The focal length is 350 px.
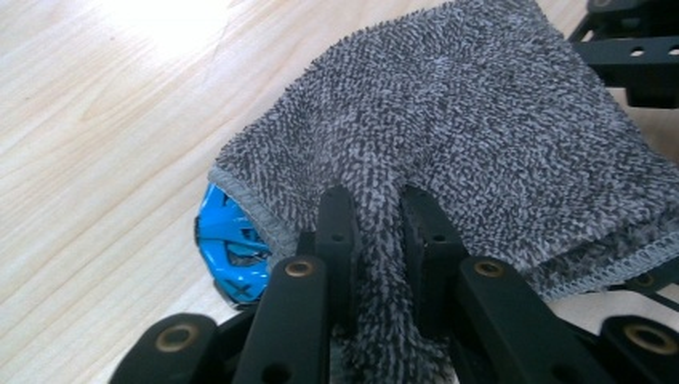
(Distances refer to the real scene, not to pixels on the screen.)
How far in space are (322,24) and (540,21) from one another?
4.47 inches

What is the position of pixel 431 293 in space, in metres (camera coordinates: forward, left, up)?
(0.074, -0.019, -0.021)

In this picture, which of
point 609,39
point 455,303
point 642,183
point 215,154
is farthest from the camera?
point 215,154

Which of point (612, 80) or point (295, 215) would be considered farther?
point (612, 80)

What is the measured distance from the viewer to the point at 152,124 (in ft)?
0.570

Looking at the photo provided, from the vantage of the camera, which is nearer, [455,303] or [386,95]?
[455,303]

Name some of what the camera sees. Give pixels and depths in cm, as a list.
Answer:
- cloth [481,136]: 10.1 cm

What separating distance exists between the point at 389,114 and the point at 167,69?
0.141m

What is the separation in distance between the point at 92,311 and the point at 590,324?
213 mm

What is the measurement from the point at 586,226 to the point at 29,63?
258 millimetres

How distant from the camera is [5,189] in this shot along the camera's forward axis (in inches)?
6.35

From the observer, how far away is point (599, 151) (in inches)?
3.81

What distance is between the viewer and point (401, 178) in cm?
9.5

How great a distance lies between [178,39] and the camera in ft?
0.623

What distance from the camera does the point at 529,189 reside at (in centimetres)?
9.5

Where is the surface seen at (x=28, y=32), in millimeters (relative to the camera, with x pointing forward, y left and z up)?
(189, 170, 87)

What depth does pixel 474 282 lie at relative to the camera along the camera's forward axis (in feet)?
0.209

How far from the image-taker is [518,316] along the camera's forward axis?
0.055m
